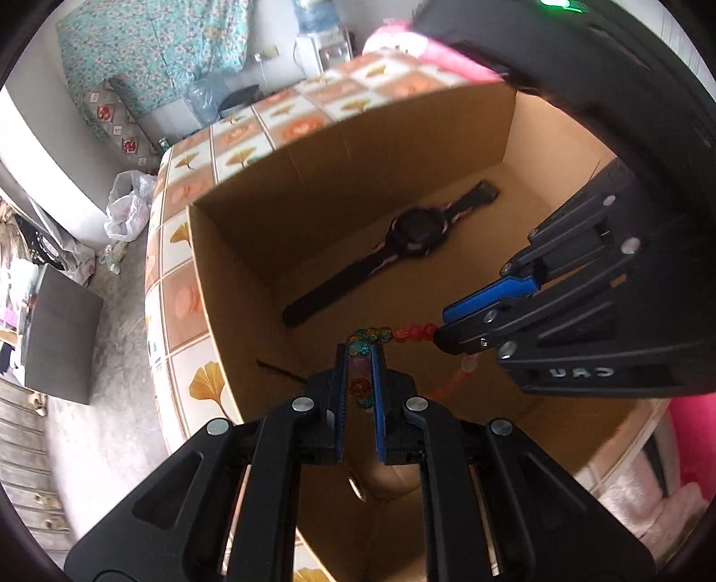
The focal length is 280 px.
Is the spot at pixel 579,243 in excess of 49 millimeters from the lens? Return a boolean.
True
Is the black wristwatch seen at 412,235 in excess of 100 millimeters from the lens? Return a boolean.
True
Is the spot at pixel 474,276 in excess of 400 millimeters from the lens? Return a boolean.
False
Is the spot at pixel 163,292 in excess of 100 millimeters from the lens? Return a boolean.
True
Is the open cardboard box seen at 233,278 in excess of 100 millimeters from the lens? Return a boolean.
True
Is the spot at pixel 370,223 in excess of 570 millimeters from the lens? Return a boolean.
False
